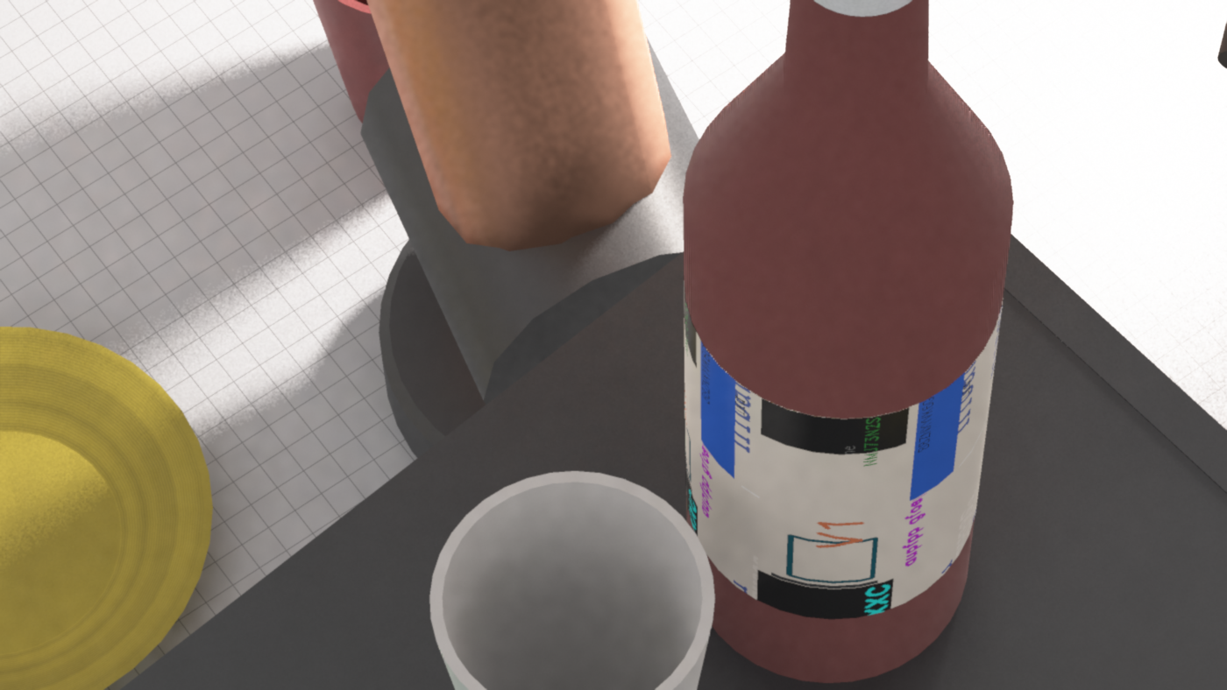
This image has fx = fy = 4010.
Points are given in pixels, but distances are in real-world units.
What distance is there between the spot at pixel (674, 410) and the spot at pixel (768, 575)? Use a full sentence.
The real-world distance between the spot at pixel (674, 410) and the spot at pixel (768, 575) is approximately 0.10 meters.

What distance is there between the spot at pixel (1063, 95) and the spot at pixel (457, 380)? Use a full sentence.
The real-world distance between the spot at pixel (1063, 95) and the spot at pixel (457, 380) is approximately 0.27 meters.

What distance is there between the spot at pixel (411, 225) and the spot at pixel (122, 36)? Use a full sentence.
The real-world distance between the spot at pixel (411, 225) and the spot at pixel (122, 36) is approximately 0.23 meters.

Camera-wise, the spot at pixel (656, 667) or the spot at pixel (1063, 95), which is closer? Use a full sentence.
In the comparison between the spot at pixel (656, 667) and the spot at pixel (1063, 95), the closer to the camera is the spot at pixel (656, 667).

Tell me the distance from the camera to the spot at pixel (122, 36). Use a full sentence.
Seen from the camera, the spot at pixel (122, 36) lies at a depth of 1.54 meters.

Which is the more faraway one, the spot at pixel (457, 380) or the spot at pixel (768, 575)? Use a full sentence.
Of the spot at pixel (457, 380) and the spot at pixel (768, 575), the more distant from the viewpoint is the spot at pixel (457, 380).

